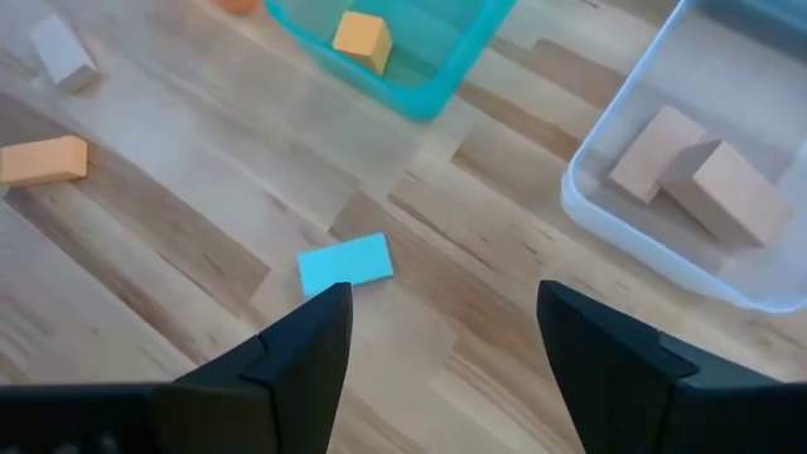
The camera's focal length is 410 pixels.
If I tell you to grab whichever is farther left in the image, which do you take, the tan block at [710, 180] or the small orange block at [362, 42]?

The small orange block.

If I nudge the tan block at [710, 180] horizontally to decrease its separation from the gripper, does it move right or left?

Left.

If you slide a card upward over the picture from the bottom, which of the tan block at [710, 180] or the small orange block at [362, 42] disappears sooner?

The tan block.

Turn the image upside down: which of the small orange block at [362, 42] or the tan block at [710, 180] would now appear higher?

The tan block.

